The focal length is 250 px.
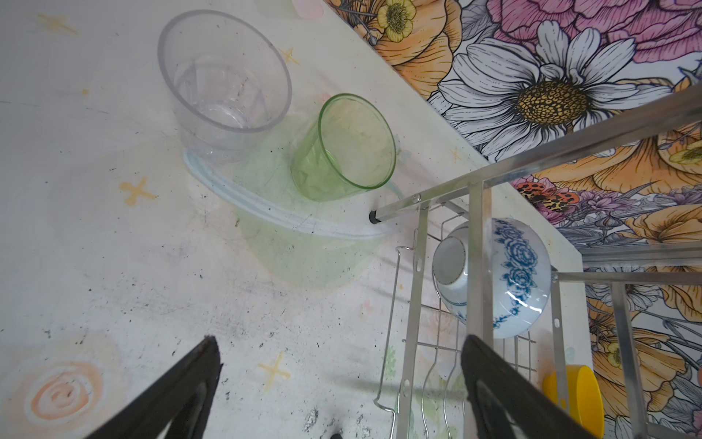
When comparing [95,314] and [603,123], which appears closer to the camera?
[603,123]

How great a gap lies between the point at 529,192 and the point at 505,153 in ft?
0.512

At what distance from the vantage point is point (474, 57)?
387 mm

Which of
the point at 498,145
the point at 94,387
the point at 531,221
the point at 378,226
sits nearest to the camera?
the point at 94,387

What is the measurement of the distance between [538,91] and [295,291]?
1.553ft

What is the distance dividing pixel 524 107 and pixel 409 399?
47.1cm

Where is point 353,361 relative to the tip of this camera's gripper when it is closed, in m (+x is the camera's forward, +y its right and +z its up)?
(0.176, 0.012, -0.102)

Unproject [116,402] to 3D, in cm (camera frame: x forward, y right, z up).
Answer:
(17.0, -15.5, -12.3)

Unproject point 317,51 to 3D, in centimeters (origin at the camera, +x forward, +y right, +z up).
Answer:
(33.1, -3.3, 20.0)

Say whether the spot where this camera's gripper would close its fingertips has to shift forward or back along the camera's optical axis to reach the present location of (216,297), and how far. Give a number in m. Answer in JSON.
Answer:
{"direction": "forward", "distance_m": 0.120}

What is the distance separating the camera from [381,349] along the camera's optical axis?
292 millimetres

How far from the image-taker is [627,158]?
1.494ft

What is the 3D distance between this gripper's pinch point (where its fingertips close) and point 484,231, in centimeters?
14.3

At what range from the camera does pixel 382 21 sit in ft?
1.261

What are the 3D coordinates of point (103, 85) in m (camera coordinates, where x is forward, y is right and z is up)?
(0.202, -0.196, 0.096)

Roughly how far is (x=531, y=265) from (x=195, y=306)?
285mm

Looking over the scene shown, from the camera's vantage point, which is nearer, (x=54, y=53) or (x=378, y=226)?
(x=54, y=53)

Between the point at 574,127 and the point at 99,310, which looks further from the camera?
the point at 574,127

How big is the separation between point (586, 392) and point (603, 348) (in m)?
0.318

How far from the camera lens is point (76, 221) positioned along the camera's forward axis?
0.178 m

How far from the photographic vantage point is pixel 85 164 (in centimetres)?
18.6

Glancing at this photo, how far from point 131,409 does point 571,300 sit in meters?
0.843

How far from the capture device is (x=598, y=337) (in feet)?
2.182

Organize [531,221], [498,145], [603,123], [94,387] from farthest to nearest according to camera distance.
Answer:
[531,221] → [498,145] → [94,387] → [603,123]

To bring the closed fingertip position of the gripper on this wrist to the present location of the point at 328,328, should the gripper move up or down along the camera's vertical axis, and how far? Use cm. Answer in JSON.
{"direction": "down", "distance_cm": 6.6}

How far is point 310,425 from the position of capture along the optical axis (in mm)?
234

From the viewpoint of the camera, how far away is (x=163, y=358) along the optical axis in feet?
0.616
